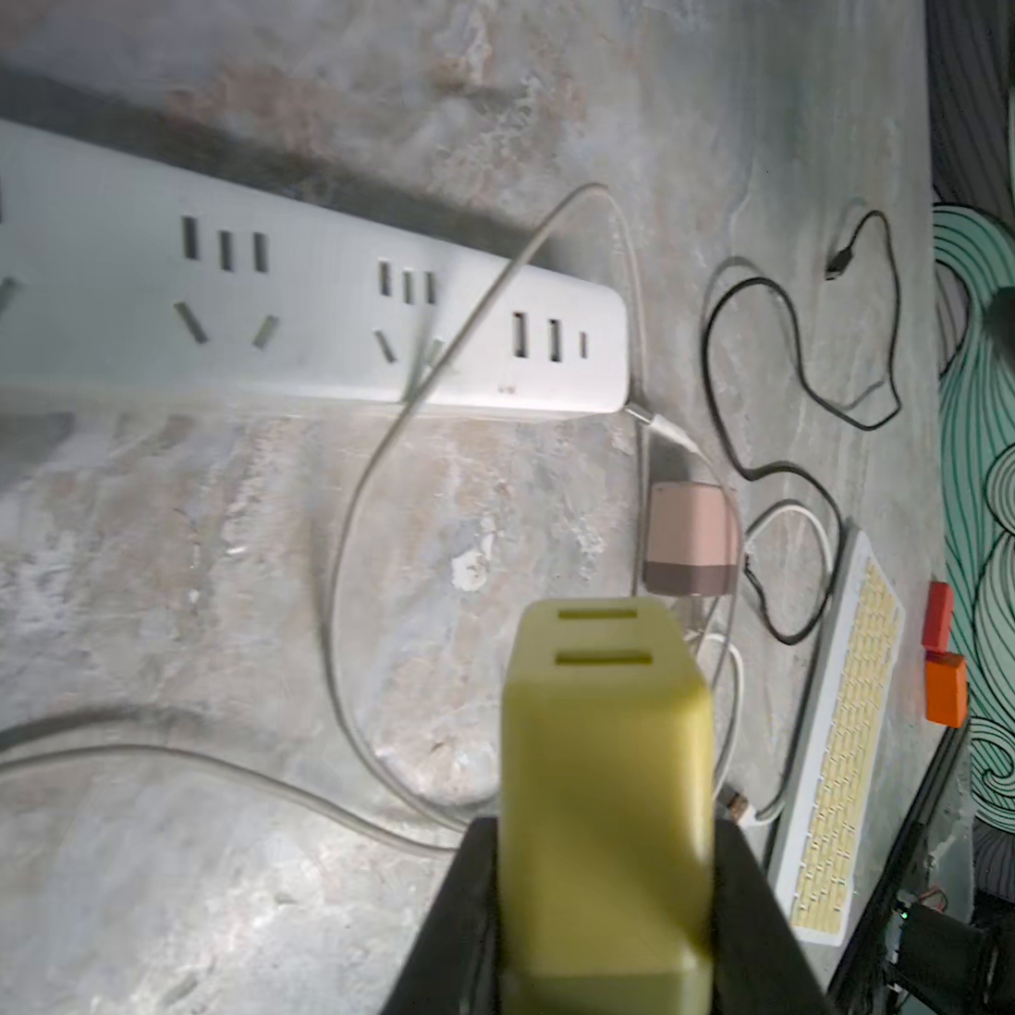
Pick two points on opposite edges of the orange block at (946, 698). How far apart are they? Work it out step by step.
Physical size ≈ 6.7 cm
Edge pixels: (946, 653), (946, 726)
Size in pixels = 726 − 653 = 73 px
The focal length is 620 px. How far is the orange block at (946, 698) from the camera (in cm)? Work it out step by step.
Distance = focal length × physical size / size in pixels = 620 × 6.7 / 73 = 56.9 cm
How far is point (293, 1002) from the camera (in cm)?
17.1
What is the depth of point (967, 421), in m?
0.652
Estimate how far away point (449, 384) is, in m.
0.169
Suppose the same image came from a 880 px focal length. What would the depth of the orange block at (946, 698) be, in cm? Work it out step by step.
Distance = focal length × physical size / size in pixels = 880 × 6.7 / 73 = 80.8 cm
